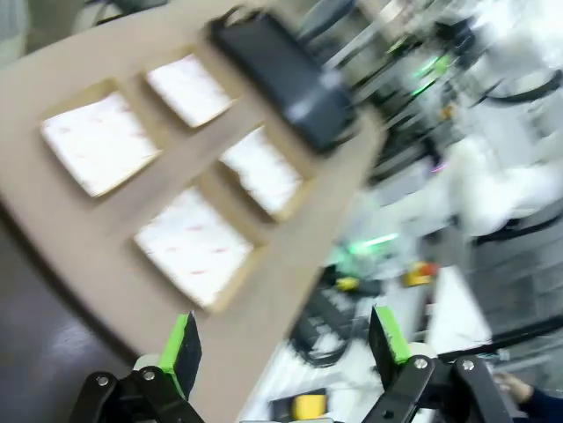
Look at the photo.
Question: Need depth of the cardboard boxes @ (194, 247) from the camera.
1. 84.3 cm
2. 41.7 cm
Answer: 2.

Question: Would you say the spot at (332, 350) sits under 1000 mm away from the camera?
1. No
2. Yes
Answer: 2.

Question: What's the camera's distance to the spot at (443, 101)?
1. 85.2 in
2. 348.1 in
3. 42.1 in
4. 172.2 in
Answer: 1.

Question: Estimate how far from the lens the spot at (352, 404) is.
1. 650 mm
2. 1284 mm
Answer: 1.

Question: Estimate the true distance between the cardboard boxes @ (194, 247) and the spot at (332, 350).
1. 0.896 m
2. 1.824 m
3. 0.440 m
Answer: 3.

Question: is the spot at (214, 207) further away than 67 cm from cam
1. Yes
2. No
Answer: 2.

